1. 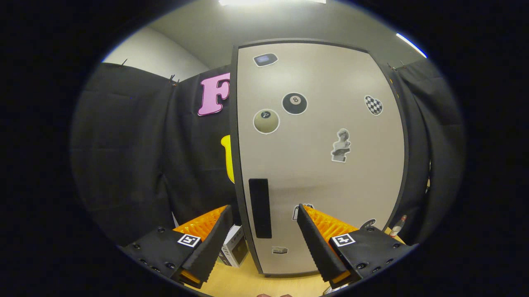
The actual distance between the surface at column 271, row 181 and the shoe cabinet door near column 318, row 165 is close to 8.4 centimetres.
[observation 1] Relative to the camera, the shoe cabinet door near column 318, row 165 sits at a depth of 21.1 centimetres.
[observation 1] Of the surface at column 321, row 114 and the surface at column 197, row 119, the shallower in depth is the surface at column 321, row 114.
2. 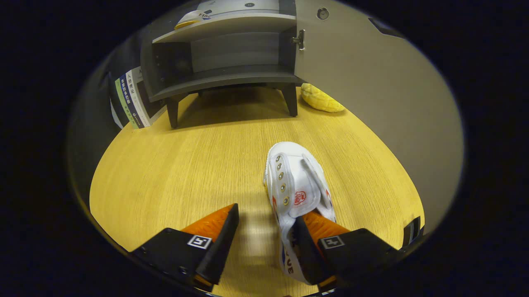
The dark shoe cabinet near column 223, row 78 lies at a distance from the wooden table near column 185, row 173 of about 22.2 centimetres.
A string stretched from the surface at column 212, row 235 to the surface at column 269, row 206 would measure 10.4 centimetres.
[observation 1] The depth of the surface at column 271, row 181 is 22.0 centimetres.
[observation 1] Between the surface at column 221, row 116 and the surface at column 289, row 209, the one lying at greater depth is the surface at column 221, row 116.
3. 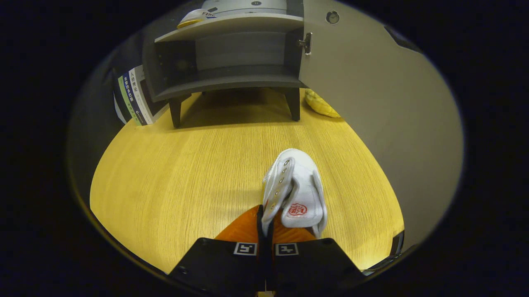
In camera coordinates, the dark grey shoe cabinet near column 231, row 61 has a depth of 36.2 centimetres.
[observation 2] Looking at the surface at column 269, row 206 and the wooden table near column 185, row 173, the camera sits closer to the surface at column 269, row 206.
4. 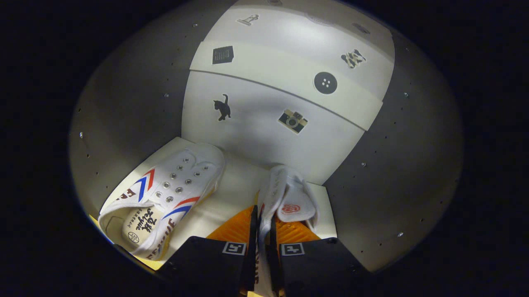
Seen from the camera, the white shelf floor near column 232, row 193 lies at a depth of 18.1 centimetres.
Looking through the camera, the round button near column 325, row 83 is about 16.4 centimetres away.
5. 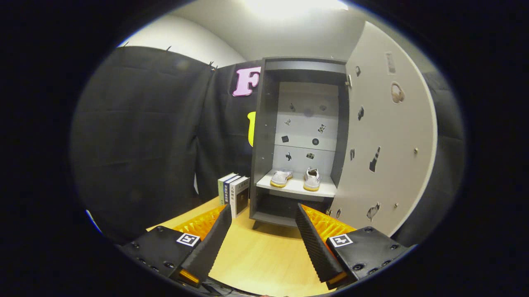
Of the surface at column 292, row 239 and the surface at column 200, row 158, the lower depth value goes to the surface at column 292, row 239.
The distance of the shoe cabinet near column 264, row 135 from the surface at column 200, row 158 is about 64.8 centimetres.
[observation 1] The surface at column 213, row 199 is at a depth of 70.5 centimetres.
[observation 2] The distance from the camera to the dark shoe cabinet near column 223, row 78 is 21.9 centimetres.
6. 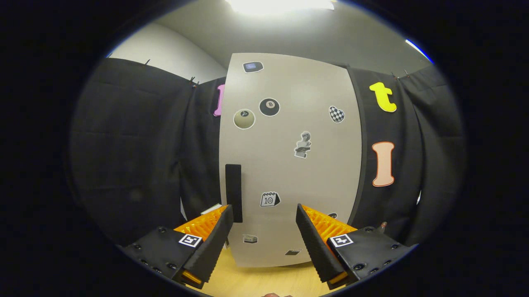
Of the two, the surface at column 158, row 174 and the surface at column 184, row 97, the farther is the surface at column 184, row 97.
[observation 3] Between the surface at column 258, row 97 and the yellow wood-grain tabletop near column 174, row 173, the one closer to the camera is the yellow wood-grain tabletop near column 174, row 173.
